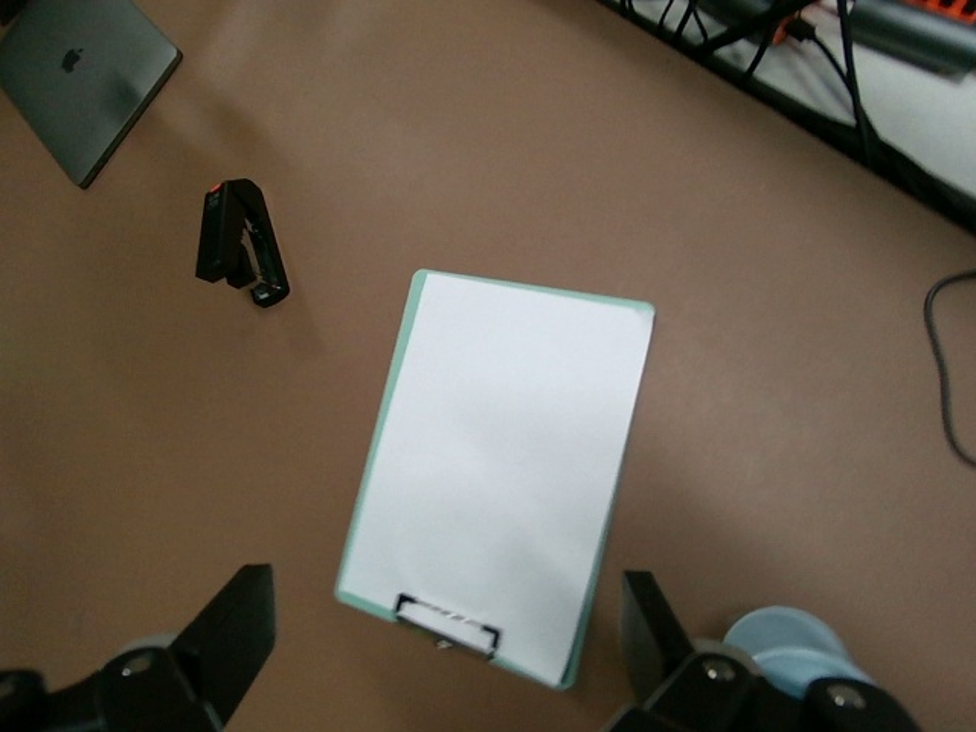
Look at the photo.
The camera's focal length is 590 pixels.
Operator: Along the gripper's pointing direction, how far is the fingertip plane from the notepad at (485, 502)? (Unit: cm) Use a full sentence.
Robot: Measured along the approach axis, the fingertips are short of the notepad at (485, 502) by 32.1 centimetres.
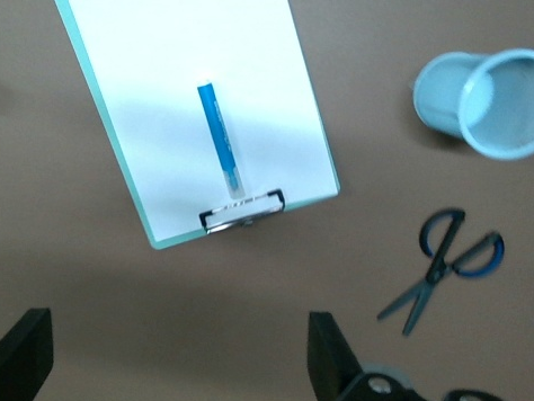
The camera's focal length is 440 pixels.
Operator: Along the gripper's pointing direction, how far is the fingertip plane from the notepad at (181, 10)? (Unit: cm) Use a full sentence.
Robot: Measured along the approach axis, the fingertips are short of the notepad at (181, 10) by 30.0 centimetres.
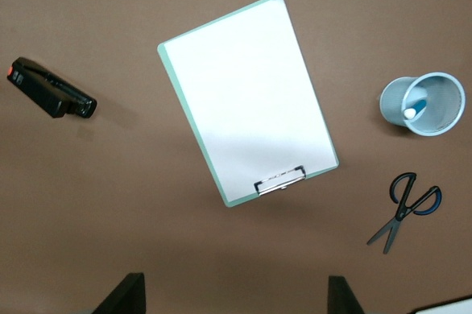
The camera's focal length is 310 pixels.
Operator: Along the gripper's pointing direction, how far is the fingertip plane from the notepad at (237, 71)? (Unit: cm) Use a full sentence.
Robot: Measured along the approach axis, the fingertips are short of the notepad at (237, 71) by 39.0 centimetres.
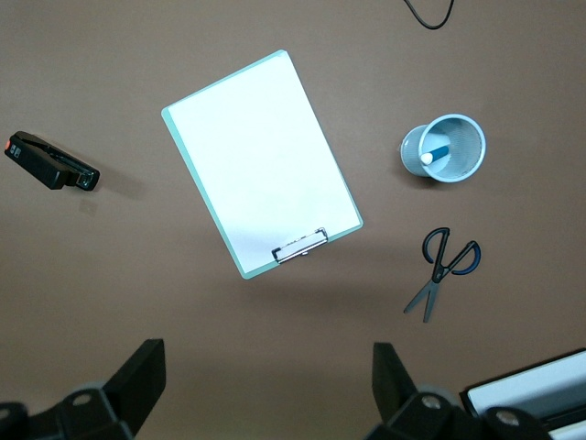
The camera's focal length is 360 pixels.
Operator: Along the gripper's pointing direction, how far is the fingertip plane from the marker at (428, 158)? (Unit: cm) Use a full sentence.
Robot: Measured along the approach axis, the fingertips are short of the marker at (428, 158) by 30.6 centimetres.
